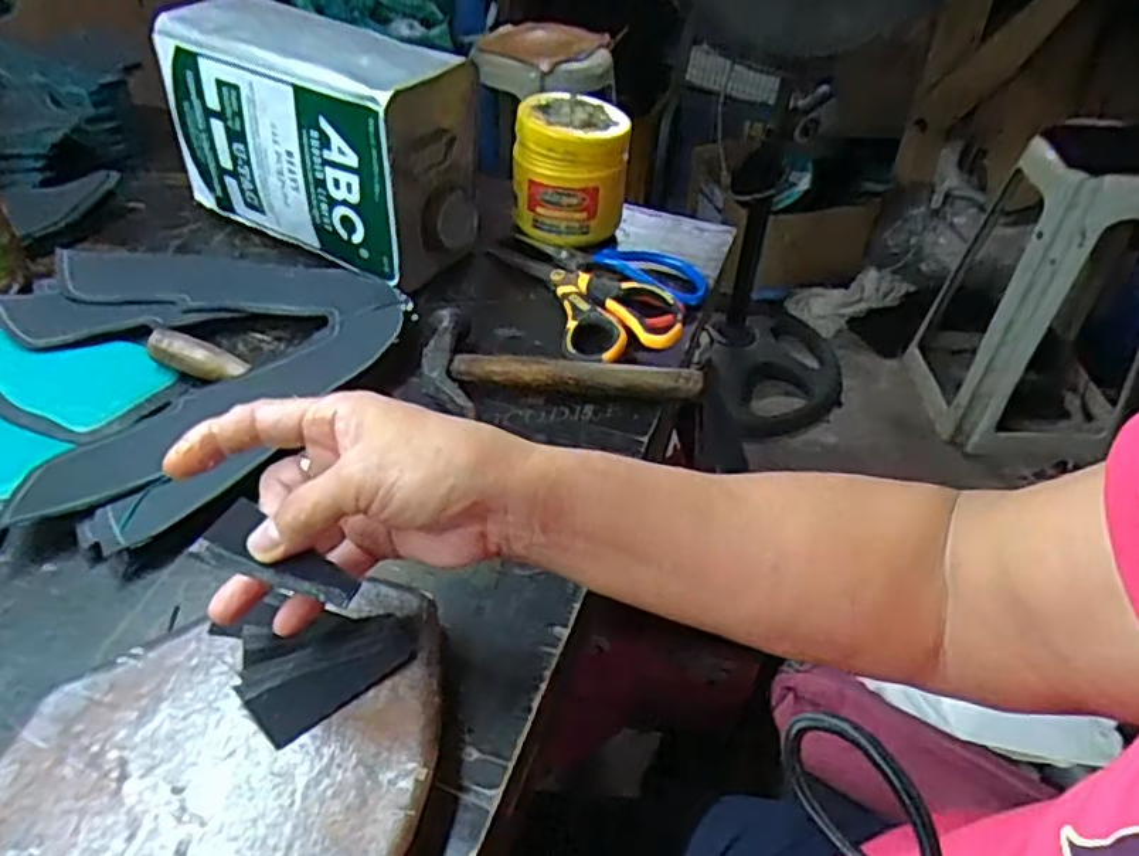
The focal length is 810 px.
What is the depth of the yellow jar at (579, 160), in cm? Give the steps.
Endpoints: (567, 92), (567, 248)
Real span ≈ 13.4 cm
Apparent span = 248 - 92 = 156 px
Depth = focal length × real span / apparent span = 810 × 13.4 / 156 = 69.6 cm
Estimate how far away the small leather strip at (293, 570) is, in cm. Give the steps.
Endpoints: (212, 523), (355, 595)
Real span ≈ 6.6 cm
Apparent span = √((355 - 212)² + (595 - 523)²) = 160 px
Depth = focal length × real span / apparent span = 810 × 6.6 / 160 = 33.4 cm
